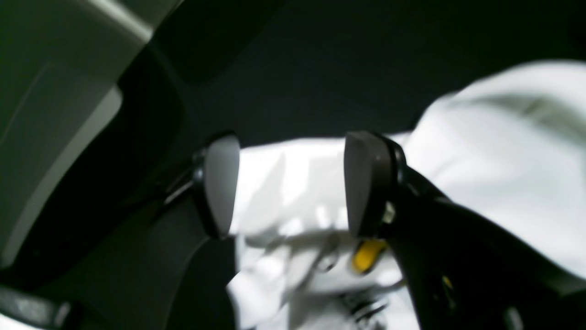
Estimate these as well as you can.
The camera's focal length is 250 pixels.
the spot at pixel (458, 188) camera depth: 8.3 inches
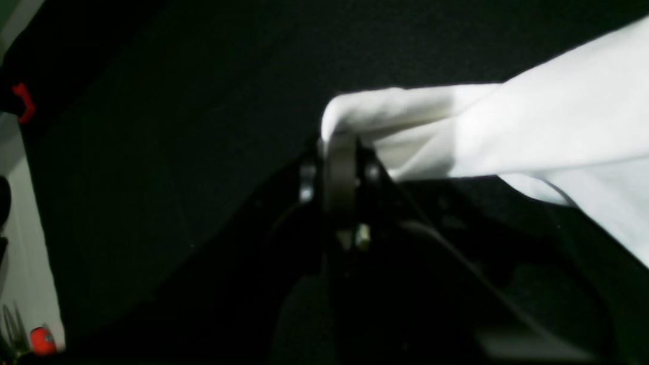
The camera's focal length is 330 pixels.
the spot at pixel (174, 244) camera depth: 12.0 inches
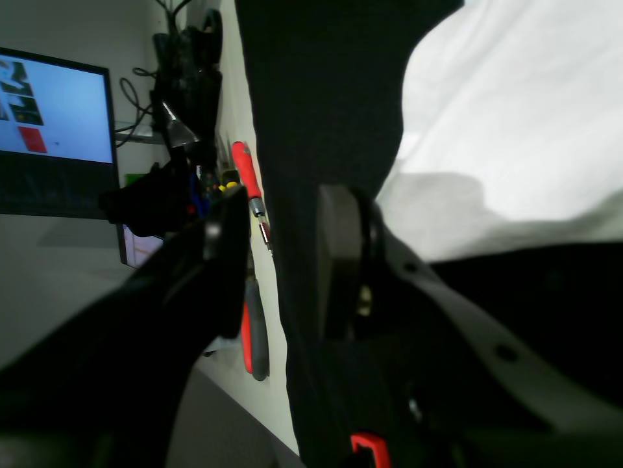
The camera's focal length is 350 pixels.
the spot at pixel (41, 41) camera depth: 54.4 inches
